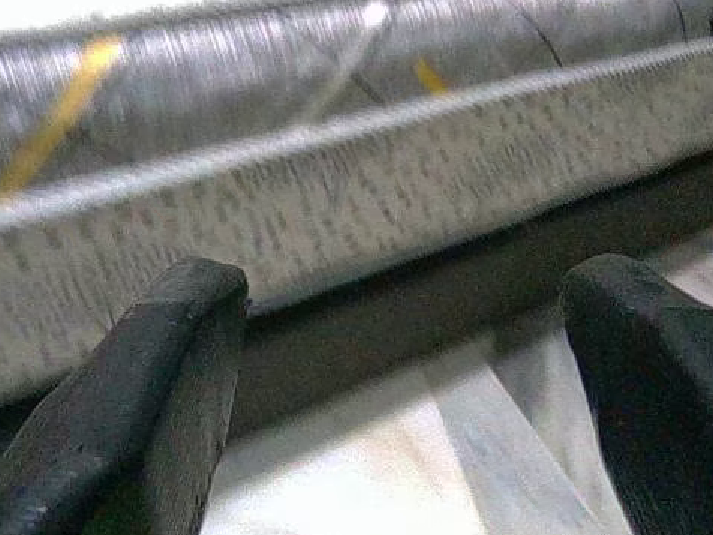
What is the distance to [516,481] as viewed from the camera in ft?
2.039

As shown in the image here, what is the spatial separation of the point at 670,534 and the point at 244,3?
28.8cm

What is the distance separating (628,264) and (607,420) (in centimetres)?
2.4

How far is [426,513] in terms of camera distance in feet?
1.913

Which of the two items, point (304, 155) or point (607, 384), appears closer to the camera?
point (607, 384)

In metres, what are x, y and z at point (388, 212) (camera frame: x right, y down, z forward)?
(0.022, -0.038, 0.414)

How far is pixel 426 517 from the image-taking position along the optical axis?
58.0cm

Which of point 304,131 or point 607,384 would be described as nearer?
point 607,384

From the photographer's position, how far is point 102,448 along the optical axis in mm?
57

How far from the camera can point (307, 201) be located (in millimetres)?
360

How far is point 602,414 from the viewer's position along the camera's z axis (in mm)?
89

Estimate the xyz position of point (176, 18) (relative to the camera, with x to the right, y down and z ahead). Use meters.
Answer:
(-0.083, -0.115, 0.277)

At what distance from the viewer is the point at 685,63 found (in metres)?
0.492

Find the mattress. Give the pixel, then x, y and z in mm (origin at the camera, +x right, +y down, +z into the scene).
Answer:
[328, 186], at (-16, -48, 359)

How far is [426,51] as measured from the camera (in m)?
0.343

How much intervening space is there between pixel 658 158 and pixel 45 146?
56.6cm

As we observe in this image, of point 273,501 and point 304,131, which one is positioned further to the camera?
point 273,501

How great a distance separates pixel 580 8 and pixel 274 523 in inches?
19.04
